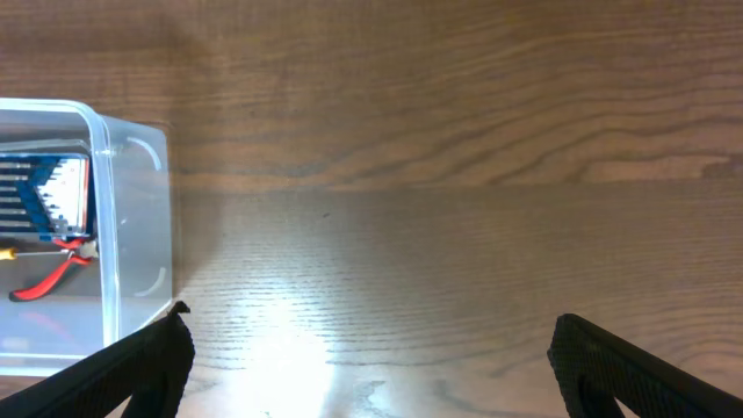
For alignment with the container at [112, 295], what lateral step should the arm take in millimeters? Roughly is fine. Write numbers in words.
one hundred seventy-one millimetres left
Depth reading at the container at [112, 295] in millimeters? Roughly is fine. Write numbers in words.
two hundred forty-eight millimetres
